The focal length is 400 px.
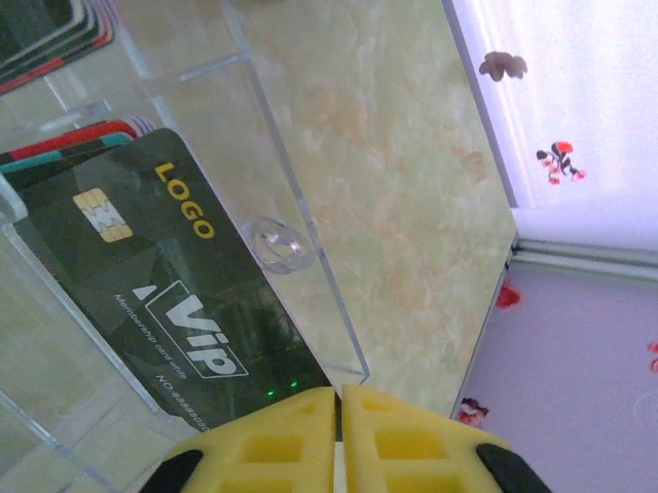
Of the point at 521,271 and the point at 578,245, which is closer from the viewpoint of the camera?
the point at 578,245

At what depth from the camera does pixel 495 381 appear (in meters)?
0.54

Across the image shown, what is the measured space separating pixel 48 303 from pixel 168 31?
11.7cm

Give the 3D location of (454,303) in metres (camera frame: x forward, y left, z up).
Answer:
(0.410, -0.126, -0.058)

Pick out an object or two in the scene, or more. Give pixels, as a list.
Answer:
- dark credit card [176, 278]
- clear plastic box [299, 185]

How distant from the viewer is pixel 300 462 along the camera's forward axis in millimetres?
60

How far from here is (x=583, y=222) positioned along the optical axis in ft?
1.67

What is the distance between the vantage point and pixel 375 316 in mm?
305

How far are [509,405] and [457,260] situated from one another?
24.8cm

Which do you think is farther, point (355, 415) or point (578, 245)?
point (578, 245)

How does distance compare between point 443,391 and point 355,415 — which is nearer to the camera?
point 355,415

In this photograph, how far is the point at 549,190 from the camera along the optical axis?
48.4 centimetres

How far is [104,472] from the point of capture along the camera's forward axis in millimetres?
167

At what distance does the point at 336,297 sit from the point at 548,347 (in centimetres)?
40.1

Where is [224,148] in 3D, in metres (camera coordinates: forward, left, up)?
(0.190, 0.051, 0.047)

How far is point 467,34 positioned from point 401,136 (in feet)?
0.47

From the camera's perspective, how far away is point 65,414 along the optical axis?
15.3 cm

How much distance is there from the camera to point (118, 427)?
0.556ft
